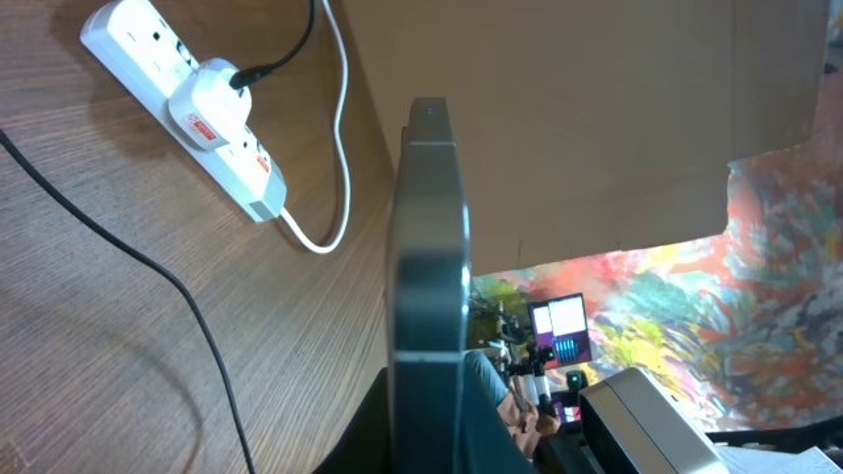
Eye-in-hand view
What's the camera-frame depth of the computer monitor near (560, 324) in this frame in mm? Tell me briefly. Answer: Its depth is about 2551mm.
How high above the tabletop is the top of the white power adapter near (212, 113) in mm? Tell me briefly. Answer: Its top is 62mm up.
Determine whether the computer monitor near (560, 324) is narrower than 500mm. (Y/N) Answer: Y.
